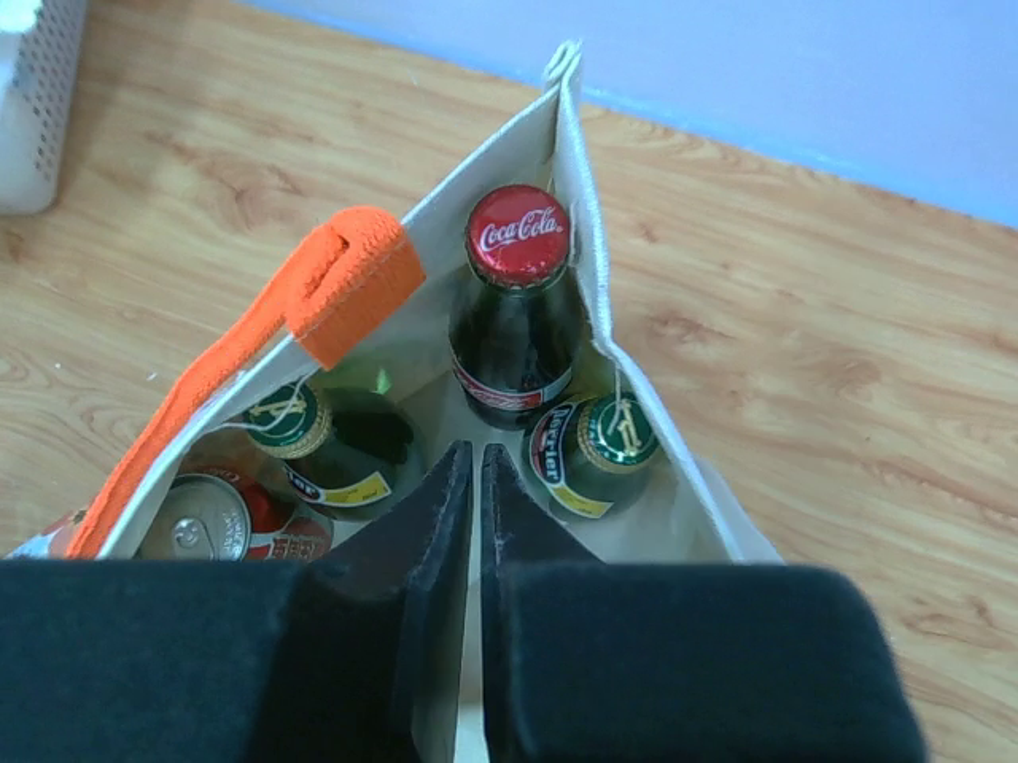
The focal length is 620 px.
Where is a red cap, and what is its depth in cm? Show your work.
Position in the image: (517, 229)
Endpoints: (466, 235), (568, 235)
Size in the image = 568 - 466 = 102 px
Actual size ~ 2.6 cm
Depth = focal length * actual size / size in the image = 620 * 2.6 / 102 = 15.8 cm
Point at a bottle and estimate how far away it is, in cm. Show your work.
Position in the image: (563, 461)
Endpoints: (563, 403), (617, 509)
Size in the image = sqrt((617 - 563)**2 + (509 - 403)**2) = 119 px
Actual size ~ 5.1 cm
Depth = focal length * actual size / size in the image = 620 * 5.1 / 119 = 26.6 cm
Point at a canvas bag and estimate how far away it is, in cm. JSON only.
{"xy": [538, 143], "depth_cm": 16.2}
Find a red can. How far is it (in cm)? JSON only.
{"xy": [217, 512], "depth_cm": 26.8}
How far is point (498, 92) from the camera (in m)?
0.458
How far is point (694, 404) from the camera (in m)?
0.399
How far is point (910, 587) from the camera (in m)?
0.370
